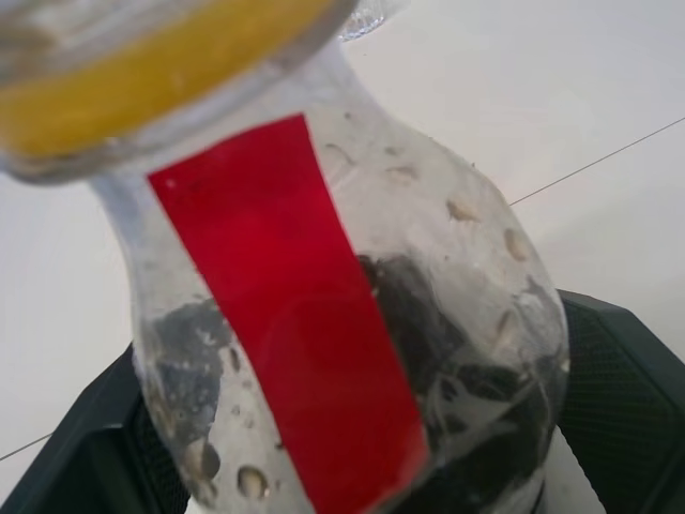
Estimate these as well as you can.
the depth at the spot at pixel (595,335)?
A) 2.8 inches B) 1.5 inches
A
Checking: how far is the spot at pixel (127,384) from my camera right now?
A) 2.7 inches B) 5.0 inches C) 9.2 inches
A
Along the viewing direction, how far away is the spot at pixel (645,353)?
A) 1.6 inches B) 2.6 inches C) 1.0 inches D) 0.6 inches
B
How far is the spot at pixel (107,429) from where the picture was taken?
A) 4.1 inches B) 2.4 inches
B
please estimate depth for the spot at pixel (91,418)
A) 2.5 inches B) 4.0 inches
A
